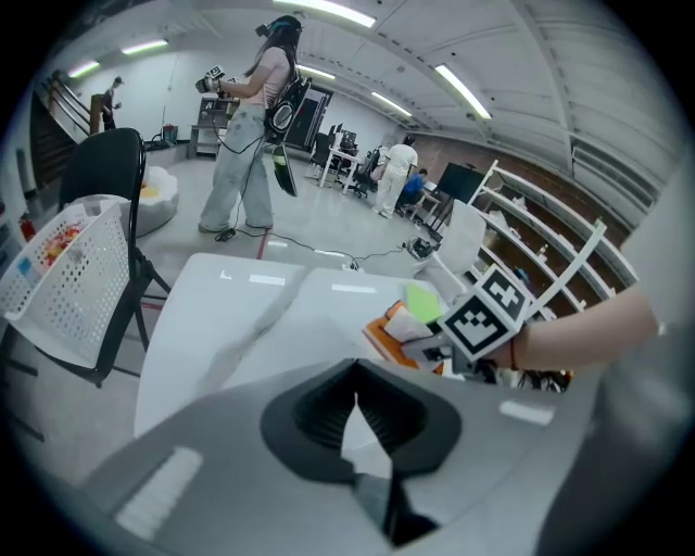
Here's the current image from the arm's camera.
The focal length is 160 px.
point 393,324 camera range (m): 0.265
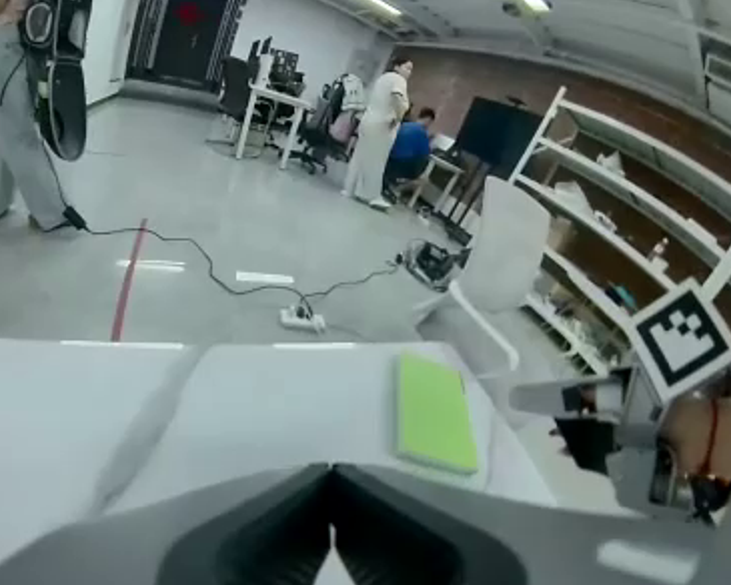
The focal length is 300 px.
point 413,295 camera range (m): 1.989
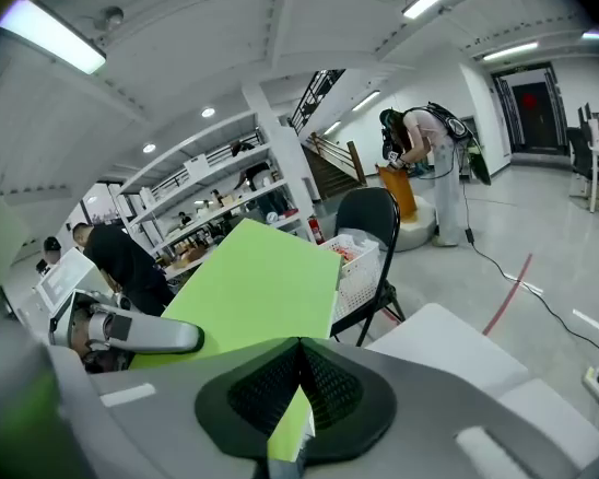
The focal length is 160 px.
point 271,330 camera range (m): 0.147
